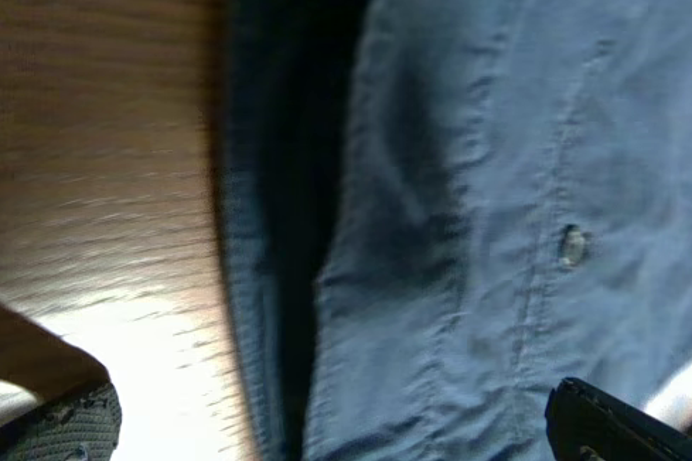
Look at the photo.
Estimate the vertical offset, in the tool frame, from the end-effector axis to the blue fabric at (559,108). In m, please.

0.047 metres up

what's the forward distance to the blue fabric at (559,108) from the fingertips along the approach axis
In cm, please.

7.2 centimetres

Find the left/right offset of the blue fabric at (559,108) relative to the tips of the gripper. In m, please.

0.069 metres to the right

